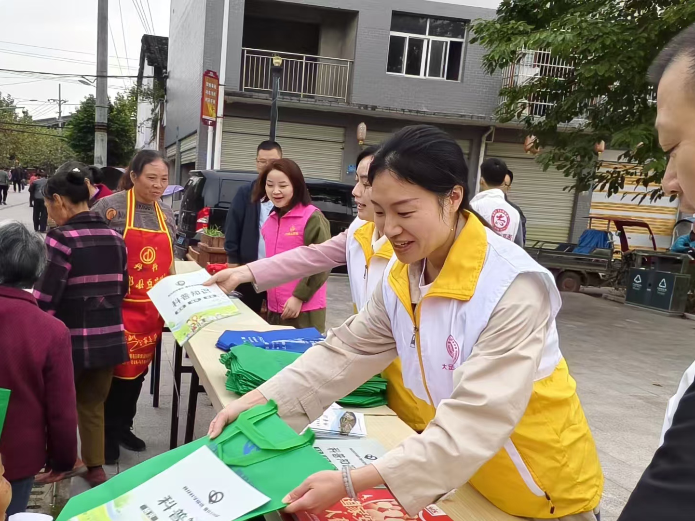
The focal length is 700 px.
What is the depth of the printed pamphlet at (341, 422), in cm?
217.4
